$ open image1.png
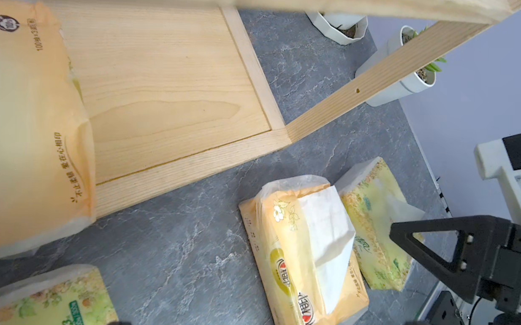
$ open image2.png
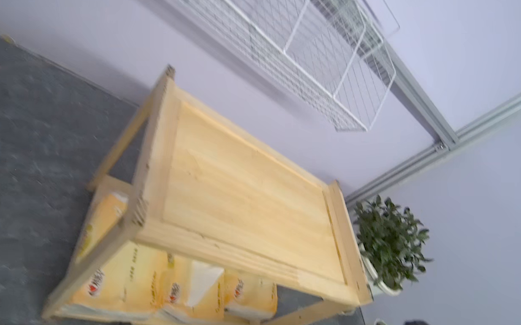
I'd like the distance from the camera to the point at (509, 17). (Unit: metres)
0.556m
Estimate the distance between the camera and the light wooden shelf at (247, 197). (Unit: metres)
0.307m
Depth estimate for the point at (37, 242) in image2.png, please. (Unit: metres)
0.335m
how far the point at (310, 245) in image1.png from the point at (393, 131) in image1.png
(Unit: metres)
0.326m
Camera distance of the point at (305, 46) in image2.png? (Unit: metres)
0.541m
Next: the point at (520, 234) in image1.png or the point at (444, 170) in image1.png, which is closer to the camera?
the point at (520, 234) in image1.png
